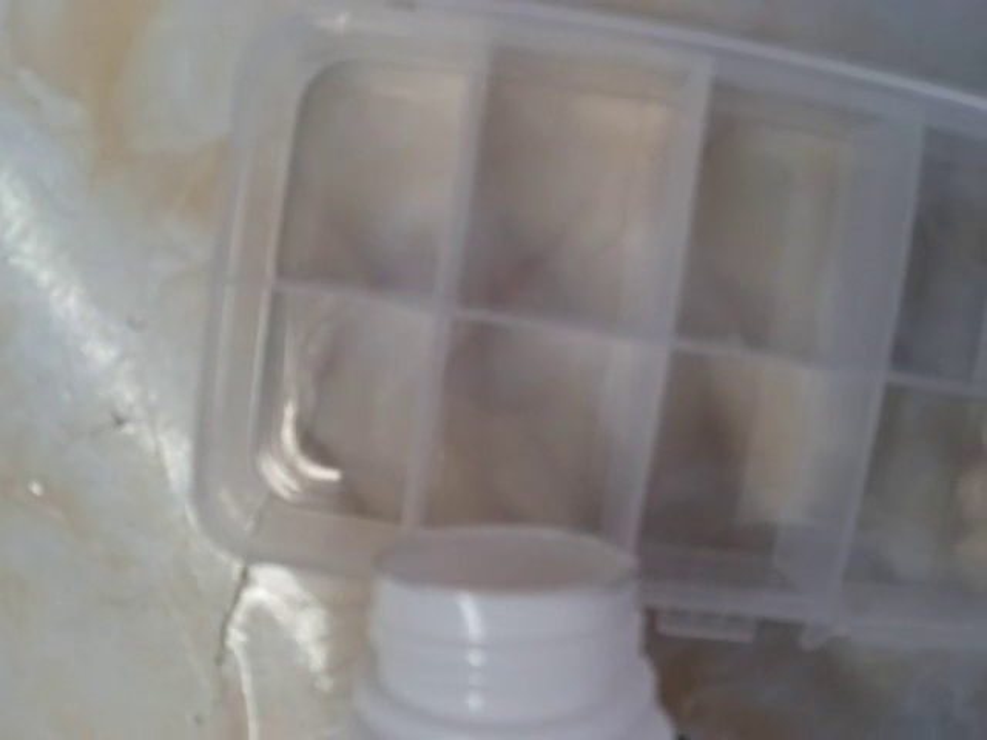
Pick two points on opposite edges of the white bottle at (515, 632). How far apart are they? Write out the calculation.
True size ≈ 2.4 cm
Edge pixels: (370, 632), (639, 632)
Size in pixels = 639 - 370 = 269 px
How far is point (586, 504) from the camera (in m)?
0.10
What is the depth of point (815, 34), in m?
0.10
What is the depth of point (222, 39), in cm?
10.0
